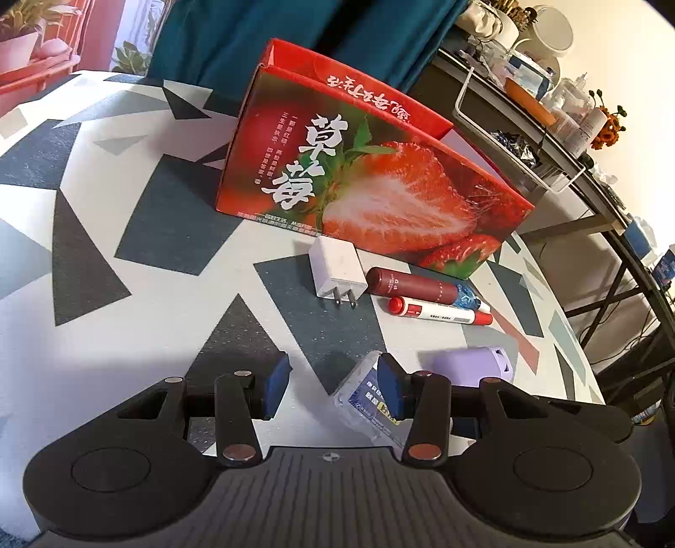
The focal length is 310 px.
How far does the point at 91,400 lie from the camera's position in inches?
4.68

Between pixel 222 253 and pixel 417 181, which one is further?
pixel 417 181

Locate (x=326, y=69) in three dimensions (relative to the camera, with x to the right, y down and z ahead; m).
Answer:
(-0.007, -0.284, 0.347)

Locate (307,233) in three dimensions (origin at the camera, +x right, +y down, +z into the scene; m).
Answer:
(-0.022, -0.046, 0.282)

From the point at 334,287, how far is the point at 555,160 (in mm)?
702

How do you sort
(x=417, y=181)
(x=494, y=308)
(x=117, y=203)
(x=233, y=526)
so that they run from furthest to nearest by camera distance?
(x=494, y=308) > (x=417, y=181) > (x=117, y=203) > (x=233, y=526)

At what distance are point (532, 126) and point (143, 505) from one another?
0.809 meters

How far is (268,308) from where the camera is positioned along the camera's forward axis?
0.699 feet

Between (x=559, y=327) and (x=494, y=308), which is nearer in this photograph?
(x=494, y=308)

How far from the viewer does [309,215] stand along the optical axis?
26.5cm

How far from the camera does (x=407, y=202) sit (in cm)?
26.6

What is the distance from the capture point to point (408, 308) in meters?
0.262

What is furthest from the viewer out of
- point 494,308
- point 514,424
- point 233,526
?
point 494,308

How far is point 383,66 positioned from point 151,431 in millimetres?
593

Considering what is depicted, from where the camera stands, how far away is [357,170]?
237 mm

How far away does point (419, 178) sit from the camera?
0.248 m

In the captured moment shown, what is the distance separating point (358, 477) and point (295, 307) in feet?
0.576

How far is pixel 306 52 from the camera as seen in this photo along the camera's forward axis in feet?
1.071

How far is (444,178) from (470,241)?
95mm

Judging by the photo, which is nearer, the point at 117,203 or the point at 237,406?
the point at 237,406

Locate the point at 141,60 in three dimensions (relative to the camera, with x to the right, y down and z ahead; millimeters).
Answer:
(-559, -661, 624)

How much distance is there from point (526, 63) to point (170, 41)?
35.36 inches

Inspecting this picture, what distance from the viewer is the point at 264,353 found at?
190 mm
